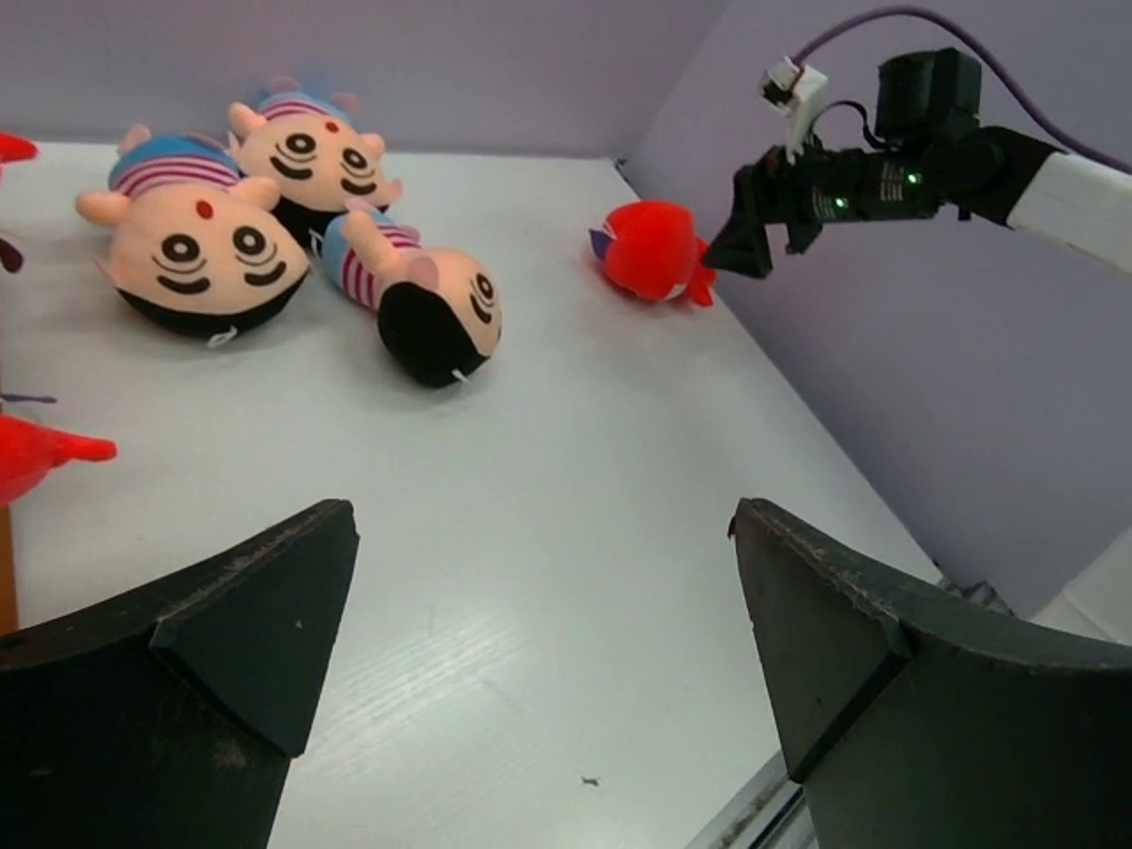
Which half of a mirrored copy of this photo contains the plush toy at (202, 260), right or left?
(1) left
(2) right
2
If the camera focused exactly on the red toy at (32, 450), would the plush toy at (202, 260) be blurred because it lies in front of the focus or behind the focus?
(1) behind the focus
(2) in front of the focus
1
